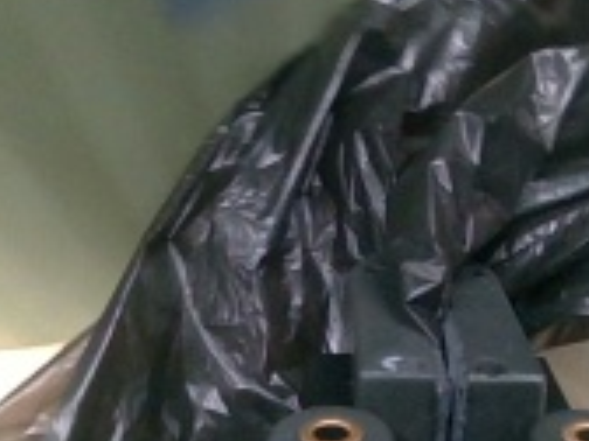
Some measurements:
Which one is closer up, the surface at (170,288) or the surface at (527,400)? surface at (527,400)
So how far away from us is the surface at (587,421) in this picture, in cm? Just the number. 7
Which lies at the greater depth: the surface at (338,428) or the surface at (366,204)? surface at (366,204)
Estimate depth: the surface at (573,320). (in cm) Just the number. 10
